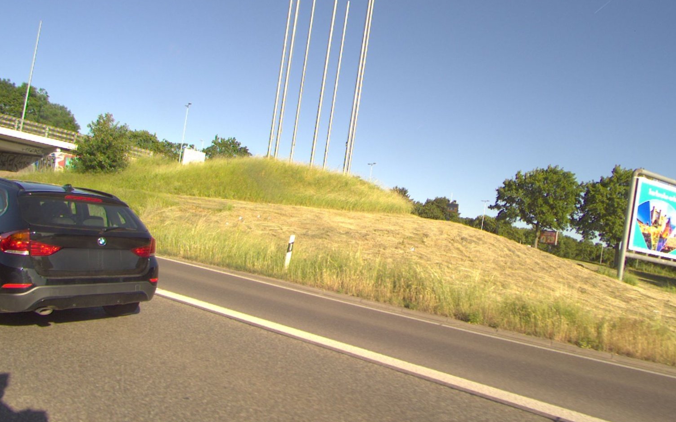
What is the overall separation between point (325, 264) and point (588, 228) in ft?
205

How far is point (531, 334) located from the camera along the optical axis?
27.5 feet

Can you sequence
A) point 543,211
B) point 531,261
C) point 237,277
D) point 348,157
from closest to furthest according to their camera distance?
point 237,277
point 531,261
point 348,157
point 543,211

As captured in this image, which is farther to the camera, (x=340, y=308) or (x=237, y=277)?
(x=237, y=277)

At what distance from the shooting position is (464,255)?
807 inches

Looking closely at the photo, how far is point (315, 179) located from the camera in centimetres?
3422

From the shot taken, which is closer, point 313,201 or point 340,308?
point 340,308

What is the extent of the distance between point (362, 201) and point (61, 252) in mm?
29436

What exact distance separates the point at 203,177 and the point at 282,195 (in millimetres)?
6994

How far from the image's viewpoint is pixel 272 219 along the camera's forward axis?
22.6m

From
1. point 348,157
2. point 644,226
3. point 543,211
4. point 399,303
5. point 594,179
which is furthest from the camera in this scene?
point 594,179

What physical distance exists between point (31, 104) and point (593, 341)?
78.9m

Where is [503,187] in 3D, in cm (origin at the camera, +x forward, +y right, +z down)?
(6962, 2637, -360)

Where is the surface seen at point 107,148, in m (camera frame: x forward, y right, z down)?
(41.44, -20.64, -5.39)

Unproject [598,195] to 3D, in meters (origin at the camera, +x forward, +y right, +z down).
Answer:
(62.31, 37.65, -2.16)

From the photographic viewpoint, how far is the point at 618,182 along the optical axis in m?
63.6

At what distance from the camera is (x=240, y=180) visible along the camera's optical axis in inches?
1286

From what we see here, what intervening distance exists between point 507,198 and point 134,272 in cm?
7383

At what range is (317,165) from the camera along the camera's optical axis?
3678 cm

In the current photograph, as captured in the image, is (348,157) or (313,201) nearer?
(313,201)

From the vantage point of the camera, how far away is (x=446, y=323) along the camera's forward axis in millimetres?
8744

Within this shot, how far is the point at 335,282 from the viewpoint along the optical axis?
10.8 meters

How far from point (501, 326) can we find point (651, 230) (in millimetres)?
29417
